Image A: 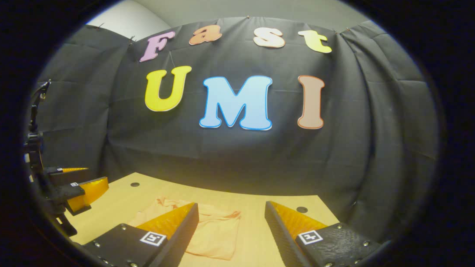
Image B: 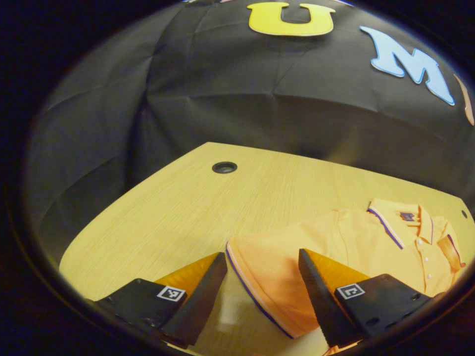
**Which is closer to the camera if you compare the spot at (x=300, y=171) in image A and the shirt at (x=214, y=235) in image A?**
the shirt at (x=214, y=235) in image A

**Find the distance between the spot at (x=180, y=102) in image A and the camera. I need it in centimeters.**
67.4 cm

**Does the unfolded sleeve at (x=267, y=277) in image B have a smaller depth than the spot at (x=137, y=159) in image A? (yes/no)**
yes

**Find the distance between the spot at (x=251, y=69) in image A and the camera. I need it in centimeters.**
64.2 cm

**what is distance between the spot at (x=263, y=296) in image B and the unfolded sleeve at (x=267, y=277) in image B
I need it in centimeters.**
2.7 cm

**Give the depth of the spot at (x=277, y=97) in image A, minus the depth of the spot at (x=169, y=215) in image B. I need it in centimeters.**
40.0 cm

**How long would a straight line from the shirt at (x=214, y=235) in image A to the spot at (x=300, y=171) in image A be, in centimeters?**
51.5 cm

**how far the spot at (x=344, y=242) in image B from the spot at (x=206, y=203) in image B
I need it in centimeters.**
21.6 cm

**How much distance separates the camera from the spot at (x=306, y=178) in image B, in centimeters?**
31.0 cm

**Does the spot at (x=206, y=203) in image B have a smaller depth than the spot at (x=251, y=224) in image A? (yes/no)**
yes

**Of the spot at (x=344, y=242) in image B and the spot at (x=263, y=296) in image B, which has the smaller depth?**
the spot at (x=263, y=296) in image B

